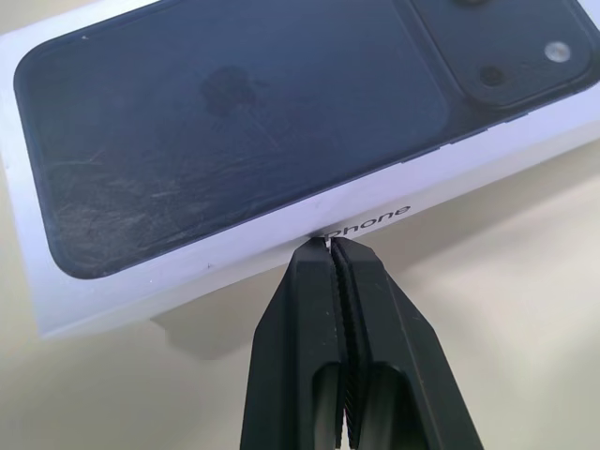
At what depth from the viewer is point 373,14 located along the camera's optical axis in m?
0.103

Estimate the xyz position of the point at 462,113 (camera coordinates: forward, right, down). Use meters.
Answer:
(0.096, 0.044, -0.029)

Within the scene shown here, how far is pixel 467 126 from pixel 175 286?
0.085m

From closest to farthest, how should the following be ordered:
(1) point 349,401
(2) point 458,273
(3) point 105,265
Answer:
(1) point 349,401
(3) point 105,265
(2) point 458,273

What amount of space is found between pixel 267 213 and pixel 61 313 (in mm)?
55

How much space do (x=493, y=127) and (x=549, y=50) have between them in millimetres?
31

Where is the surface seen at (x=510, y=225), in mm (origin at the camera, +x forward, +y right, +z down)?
(133, 78, 0)

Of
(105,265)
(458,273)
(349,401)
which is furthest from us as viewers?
(458,273)

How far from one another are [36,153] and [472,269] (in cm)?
14.0

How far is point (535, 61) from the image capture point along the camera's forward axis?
0.339ft

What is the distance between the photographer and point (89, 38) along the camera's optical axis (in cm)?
10.6

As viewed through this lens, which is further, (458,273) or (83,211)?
(458,273)

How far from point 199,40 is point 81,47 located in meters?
0.035

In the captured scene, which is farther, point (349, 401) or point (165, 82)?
point (165, 82)

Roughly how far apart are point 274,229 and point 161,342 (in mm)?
63

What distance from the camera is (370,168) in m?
0.094

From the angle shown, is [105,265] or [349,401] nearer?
[349,401]

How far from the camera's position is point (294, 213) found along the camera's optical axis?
9.2 cm

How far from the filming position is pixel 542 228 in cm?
13.2

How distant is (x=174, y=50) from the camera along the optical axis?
103 millimetres

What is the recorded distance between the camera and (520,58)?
4.09 inches

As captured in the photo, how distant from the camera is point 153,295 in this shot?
89mm

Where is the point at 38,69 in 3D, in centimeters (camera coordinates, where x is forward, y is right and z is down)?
(10.4, -7.3, -4.4)
